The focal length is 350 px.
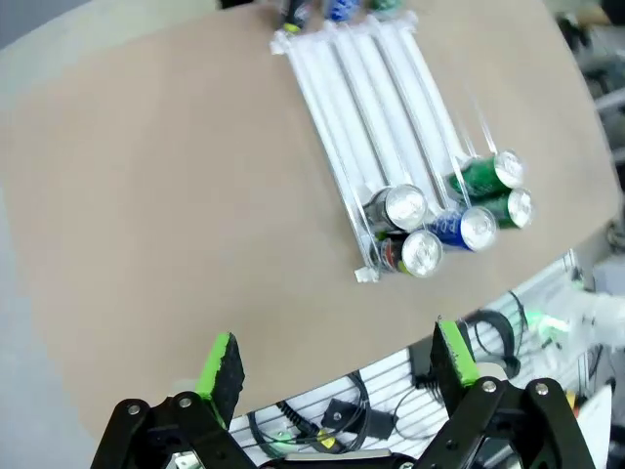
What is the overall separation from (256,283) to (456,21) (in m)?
0.589

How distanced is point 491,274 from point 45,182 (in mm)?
726

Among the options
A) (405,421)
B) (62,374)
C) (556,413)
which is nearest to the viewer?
(556,413)

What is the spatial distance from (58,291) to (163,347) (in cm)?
18.4

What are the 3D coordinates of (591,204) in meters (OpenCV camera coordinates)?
(0.604, -0.072, 0.594)

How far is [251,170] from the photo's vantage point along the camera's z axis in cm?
47.5

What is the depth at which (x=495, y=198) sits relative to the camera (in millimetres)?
418

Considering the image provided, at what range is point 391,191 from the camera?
14.94 inches

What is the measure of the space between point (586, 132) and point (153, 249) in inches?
34.71

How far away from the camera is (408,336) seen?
511 millimetres

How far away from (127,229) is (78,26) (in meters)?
1.545

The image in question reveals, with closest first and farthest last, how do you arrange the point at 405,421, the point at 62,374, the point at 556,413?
the point at 556,413 < the point at 62,374 < the point at 405,421

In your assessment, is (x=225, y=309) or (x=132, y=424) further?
(x=225, y=309)

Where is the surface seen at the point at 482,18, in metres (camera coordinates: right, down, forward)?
(0.343, -0.440, 0.555)

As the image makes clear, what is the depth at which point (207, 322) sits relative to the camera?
461 mm

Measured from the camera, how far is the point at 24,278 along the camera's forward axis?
413mm

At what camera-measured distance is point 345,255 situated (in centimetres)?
49.6

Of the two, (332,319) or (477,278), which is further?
(477,278)

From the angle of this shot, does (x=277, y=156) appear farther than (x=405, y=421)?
No

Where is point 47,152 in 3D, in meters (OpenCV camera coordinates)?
(-0.403, -0.130, 0.423)

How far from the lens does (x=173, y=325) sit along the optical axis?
0.453 meters

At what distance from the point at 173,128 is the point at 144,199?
108 mm

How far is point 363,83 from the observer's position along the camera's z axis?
0.498 metres
